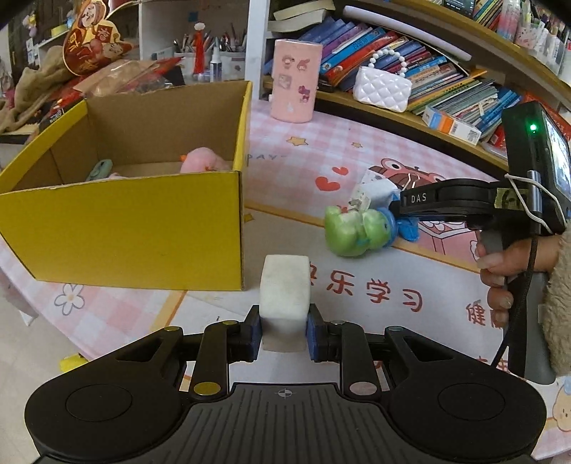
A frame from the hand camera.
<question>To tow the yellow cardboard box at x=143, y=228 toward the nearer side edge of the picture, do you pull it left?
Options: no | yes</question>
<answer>yes</answer>
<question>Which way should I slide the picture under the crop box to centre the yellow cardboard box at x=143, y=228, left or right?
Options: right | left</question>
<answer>right</answer>
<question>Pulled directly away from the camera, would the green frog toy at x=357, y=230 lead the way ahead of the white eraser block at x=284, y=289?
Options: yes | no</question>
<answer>yes</answer>
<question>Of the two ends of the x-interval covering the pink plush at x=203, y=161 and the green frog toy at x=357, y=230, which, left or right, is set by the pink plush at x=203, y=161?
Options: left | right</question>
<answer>left</answer>
